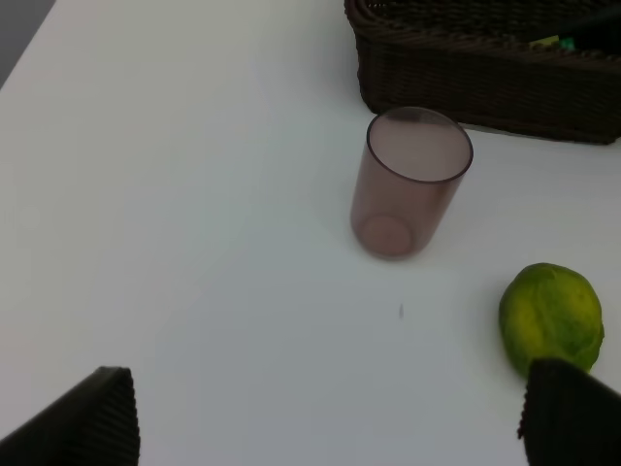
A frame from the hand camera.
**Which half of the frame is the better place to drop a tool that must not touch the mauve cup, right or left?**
left

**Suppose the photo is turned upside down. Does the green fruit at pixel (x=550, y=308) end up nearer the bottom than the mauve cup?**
no

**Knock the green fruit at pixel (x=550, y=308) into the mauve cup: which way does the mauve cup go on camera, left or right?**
left

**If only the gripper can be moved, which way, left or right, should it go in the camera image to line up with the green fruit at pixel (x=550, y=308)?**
right

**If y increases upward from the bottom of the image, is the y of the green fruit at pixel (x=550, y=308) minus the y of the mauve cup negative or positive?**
negative

